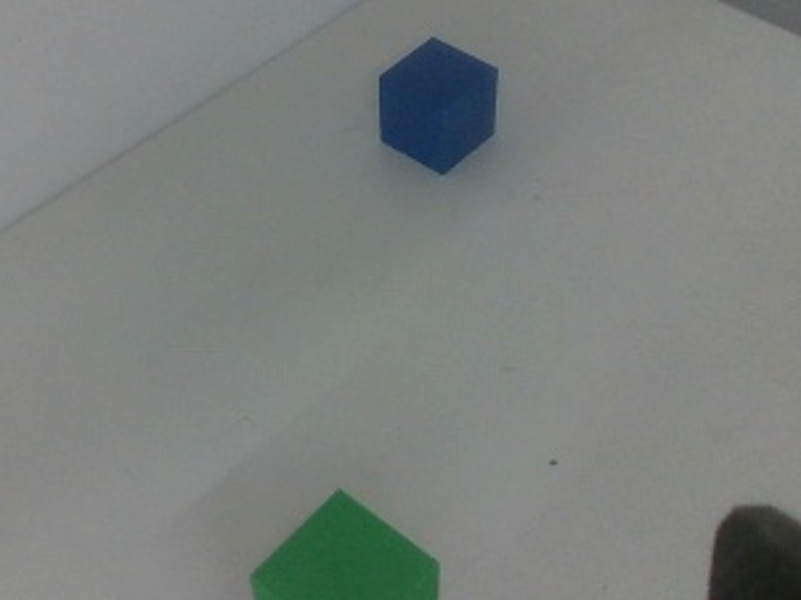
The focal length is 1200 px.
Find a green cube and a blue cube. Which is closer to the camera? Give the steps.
Green cube: at (348, 582), depth: about 42.4 cm
Blue cube: at (441, 83), depth: about 71.0 cm
Depths: 42.4 < 71.0
Closer to the camera: green cube
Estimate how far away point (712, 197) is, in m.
0.698
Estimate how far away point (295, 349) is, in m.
0.658
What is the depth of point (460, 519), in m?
0.575
